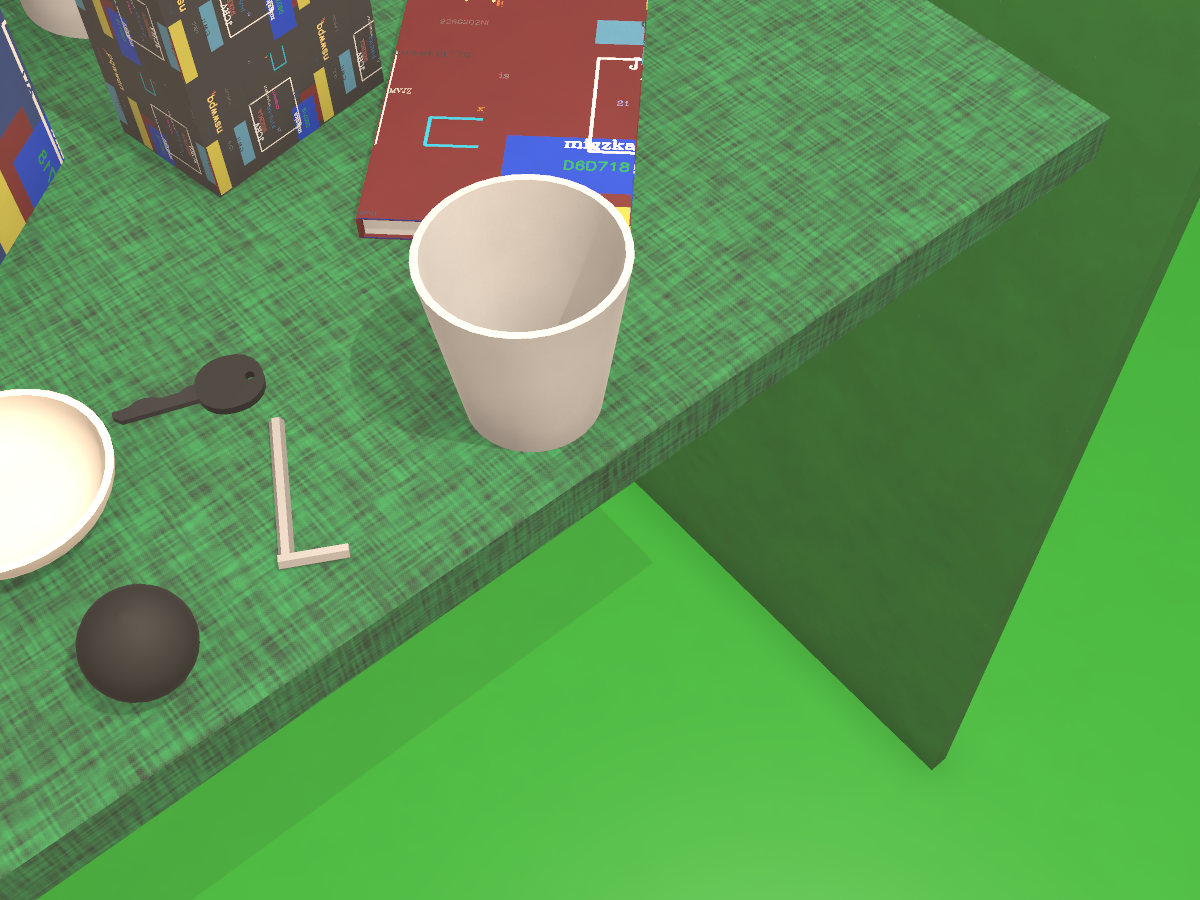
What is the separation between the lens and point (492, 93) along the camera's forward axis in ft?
2.127

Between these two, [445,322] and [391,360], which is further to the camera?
[391,360]

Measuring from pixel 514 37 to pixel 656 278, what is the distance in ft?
0.520

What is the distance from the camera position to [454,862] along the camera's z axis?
1.355 meters

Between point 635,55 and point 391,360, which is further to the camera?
point 635,55

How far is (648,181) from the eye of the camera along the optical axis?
63.1 cm

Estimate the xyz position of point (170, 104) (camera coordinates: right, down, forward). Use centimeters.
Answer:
(-18.2, -14.6, 59.8)

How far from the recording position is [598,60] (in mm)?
661

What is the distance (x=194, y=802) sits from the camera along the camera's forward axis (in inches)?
54.86

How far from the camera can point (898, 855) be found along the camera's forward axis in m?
1.353

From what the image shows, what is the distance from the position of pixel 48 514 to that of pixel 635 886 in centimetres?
93.2

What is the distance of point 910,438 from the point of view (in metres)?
1.111

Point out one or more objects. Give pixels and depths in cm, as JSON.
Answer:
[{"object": "hex key", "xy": [285, 511], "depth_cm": 52.4}]

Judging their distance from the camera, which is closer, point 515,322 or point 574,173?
point 515,322

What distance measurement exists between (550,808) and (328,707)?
0.255 metres

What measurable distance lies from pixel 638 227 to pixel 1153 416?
3.996 ft

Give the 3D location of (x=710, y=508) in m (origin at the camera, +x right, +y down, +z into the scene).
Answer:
(0.116, 0.061, 1.484)

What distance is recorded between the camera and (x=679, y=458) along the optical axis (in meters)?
1.478
